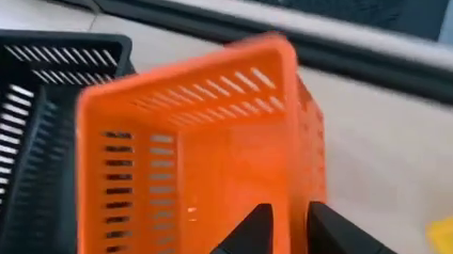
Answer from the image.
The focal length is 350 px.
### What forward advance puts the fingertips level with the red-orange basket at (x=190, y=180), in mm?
~86 millimetres

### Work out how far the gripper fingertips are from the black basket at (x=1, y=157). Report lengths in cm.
~22.2 centimetres

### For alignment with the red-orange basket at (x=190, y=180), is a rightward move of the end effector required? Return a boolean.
False

